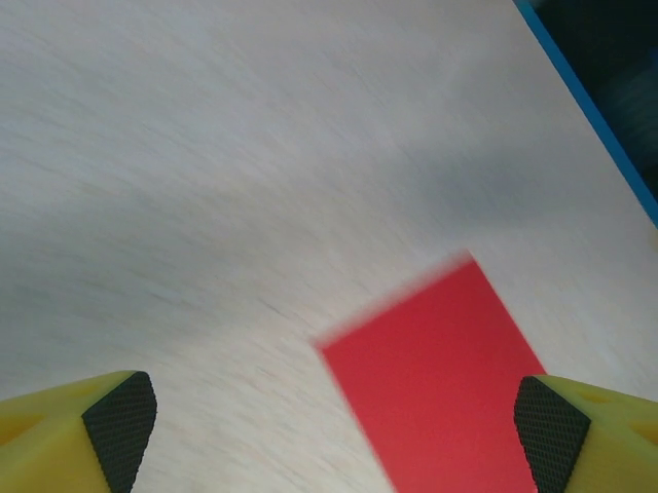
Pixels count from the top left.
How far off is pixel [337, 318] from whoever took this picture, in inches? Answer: 11.6
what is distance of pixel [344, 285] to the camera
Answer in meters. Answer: 0.309
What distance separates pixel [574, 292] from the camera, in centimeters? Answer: 42.3
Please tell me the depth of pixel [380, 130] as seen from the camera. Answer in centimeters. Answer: 39.7
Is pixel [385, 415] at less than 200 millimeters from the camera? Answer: no
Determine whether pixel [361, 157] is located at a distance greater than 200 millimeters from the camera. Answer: yes
